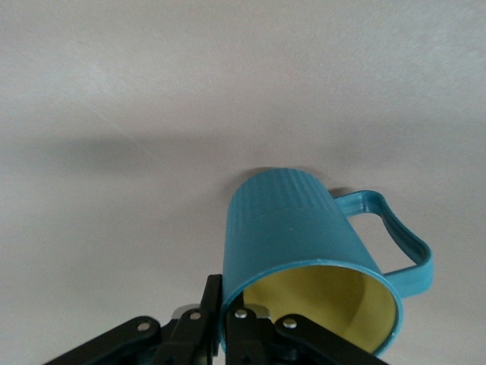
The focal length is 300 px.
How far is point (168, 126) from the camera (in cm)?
21.0
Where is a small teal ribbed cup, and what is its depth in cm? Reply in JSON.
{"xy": [298, 258], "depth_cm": 12.3}
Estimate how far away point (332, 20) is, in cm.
17.9
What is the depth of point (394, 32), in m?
0.18
